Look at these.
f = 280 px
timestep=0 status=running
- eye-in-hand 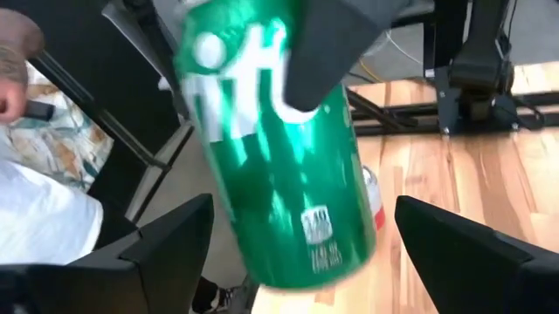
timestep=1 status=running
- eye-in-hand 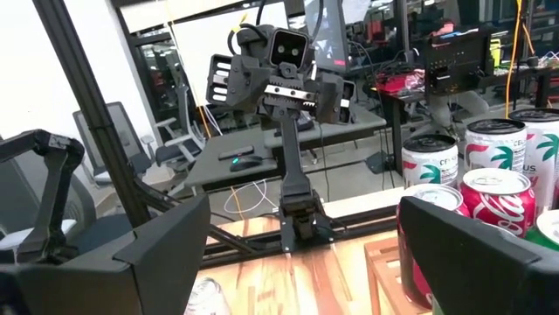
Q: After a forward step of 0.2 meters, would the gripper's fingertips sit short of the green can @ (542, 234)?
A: no
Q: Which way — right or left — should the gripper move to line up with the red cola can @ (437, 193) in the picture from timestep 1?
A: right
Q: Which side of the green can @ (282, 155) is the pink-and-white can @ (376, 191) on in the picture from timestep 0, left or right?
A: right
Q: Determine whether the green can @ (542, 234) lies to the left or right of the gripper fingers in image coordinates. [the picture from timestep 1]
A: right
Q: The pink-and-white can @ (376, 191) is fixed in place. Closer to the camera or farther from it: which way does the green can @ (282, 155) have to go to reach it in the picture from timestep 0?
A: farther
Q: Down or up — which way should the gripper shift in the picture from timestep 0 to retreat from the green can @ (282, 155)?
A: down
